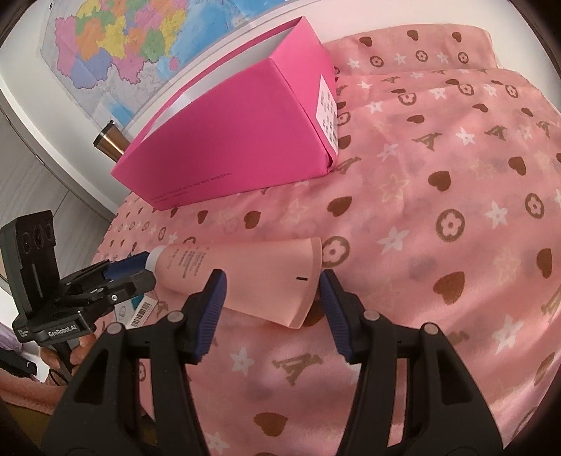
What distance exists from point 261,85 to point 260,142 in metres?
0.050

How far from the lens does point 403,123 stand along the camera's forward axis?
15.3cm

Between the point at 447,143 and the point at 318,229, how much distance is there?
12.7cm

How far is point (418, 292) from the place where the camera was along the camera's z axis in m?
0.087

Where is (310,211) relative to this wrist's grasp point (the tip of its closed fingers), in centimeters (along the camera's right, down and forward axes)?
(2.7, -4.3, 3.0)

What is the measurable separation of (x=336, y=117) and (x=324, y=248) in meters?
0.139

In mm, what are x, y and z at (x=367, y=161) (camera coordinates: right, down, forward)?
(76, -46, 154)

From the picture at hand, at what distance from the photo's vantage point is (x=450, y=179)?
0.352 ft

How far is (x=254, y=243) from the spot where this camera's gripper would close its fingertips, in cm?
3.1

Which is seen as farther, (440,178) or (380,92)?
(380,92)

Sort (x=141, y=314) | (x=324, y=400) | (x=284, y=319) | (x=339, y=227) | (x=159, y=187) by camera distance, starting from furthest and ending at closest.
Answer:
1. (x=159, y=187)
2. (x=141, y=314)
3. (x=339, y=227)
4. (x=284, y=319)
5. (x=324, y=400)

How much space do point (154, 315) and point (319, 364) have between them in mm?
176

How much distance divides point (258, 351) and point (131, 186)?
0.285 m

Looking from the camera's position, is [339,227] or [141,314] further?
[141,314]

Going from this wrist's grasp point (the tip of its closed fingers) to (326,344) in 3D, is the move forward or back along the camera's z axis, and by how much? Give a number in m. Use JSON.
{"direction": "back", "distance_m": 0.033}

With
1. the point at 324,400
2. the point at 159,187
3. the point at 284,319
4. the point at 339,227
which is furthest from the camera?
the point at 159,187

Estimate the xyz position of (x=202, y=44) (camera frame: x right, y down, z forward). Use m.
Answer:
(-0.136, -0.341, 0.299)

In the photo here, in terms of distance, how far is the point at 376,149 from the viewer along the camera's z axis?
6.09 inches

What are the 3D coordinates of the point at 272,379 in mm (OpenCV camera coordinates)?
(0, 91, 99)

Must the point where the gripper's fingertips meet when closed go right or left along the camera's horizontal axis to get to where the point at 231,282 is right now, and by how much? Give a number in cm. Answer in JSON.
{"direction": "left", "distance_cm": 2.7}

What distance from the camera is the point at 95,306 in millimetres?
109

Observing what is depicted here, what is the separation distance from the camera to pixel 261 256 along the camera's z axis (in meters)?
0.137

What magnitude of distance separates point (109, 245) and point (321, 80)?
1.675 ft

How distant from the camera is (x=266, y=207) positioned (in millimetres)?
189

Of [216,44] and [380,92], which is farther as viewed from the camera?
[216,44]

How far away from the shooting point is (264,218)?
18.1 centimetres

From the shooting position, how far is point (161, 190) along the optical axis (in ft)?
0.851
